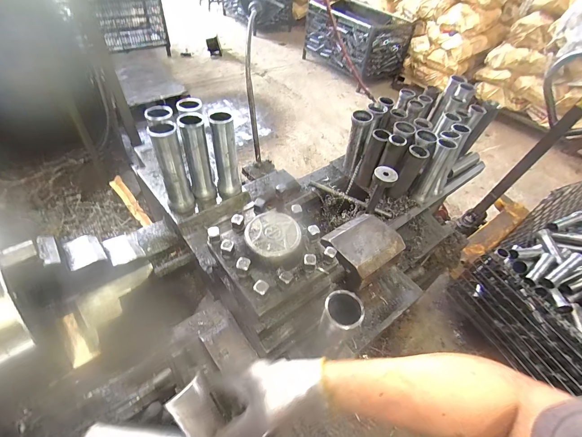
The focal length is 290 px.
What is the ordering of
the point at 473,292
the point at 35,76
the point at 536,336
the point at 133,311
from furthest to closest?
the point at 35,76
the point at 473,292
the point at 536,336
the point at 133,311

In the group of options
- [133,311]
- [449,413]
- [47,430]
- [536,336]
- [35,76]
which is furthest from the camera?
[35,76]

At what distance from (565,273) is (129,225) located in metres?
2.037

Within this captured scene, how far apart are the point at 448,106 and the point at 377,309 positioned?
2.330 feet

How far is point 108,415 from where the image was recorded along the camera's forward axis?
0.456 m

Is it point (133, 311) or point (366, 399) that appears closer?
point (366, 399)

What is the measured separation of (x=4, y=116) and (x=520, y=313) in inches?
115.46

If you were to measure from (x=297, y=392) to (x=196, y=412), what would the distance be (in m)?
0.116

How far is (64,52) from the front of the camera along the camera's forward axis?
5.796 ft

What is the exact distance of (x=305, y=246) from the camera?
0.458 meters

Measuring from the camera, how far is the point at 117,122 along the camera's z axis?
6.393 ft

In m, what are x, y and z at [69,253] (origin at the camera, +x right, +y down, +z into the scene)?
(-0.308, 0.049, 0.405)

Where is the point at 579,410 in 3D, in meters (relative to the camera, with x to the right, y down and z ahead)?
(0.241, 0.160, 0.243)

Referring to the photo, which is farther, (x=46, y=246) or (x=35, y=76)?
(x=35, y=76)

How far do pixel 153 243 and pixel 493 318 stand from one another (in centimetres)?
139.2

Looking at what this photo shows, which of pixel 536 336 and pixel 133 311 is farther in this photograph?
pixel 536 336

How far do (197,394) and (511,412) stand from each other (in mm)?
322

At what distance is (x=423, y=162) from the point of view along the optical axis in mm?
781

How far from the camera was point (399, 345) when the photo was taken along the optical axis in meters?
1.400

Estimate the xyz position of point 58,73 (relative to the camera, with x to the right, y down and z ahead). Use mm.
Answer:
(-1468, -910, 1836)

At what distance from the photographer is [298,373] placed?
0.336m

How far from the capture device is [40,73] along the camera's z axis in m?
1.804

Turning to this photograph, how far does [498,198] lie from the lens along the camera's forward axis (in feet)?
4.804
